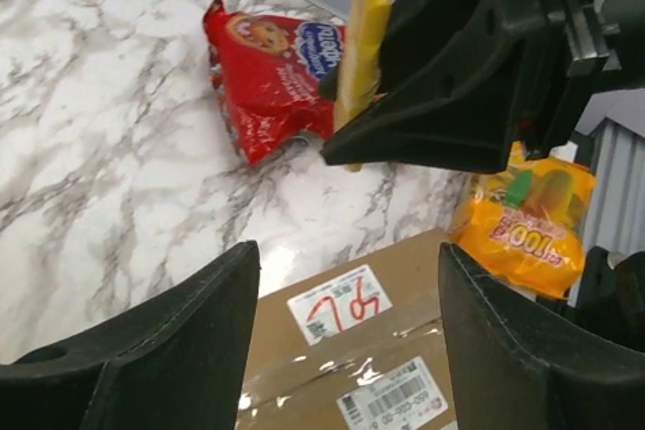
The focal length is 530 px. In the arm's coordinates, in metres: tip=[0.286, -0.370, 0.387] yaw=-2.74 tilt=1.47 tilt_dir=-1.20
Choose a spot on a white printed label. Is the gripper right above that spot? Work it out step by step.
White printed label: pixel (383, 412)
Going straight down, the gripper lands at: (263, 425)
Offset right in the picture ≈ 0.087 m
Offset up in the picture ≈ 0.012 m
Picture right, in the arm's axes = (cos(yaw), sin(yaw)) = (cos(-2.74), sin(-2.74)) = (-0.920, -0.391)
Picture up, in the arm's axes = (-sin(yaw), cos(yaw)) = (0.391, -0.920)
Move = offset right × picture right + offset up × picture up = 0.087 × (-0.920, -0.391) + 0.012 × (0.391, -0.920) = (-0.075, -0.045) m
Target = tip + move = (0.286, -0.370) + (-0.075, -0.045) = (0.211, -0.415) m
Distance to move = √((-0.075)² + (-0.045)²) = 0.087 m
Lined up (within 0.02 m)? 0.087 ≥ 0.02, so no
